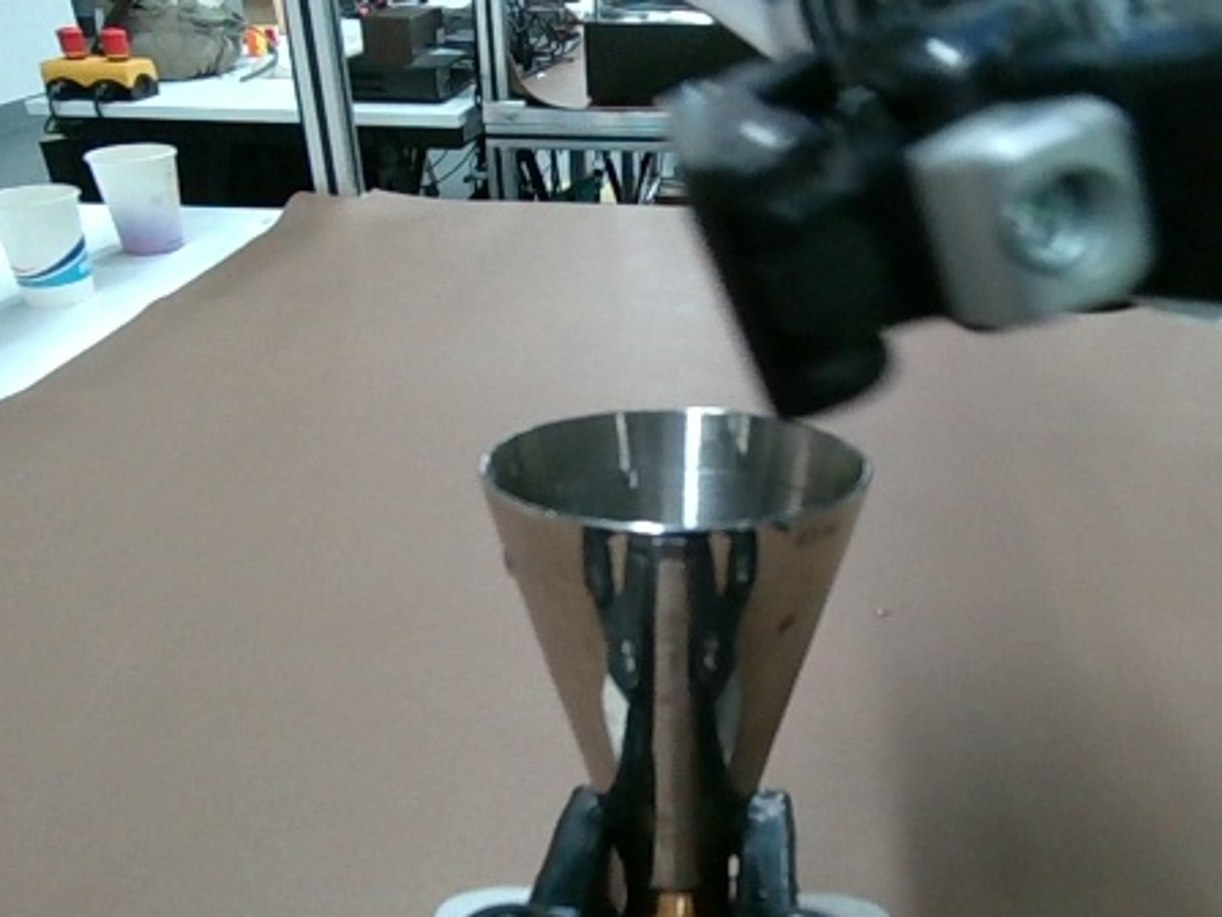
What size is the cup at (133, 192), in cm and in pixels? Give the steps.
Actual size ~ 9.4 cm
Endpoints: (130, 146), (139, 252)
Apparent size = sqrt((139 - 130)**2 + (252 - 146)**2) = 106 px
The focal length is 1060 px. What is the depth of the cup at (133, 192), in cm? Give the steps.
Depth = focal length * actual size / apparent size = 1060 * 9.4 / 106 = 94.0 cm
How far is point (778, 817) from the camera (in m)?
0.153
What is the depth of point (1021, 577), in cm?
52.5
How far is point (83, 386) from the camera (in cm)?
69.4
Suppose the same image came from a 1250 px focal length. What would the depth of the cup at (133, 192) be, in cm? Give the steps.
Depth = focal length * actual size / apparent size = 1250 * 9.4 / 106 = 110.8 cm
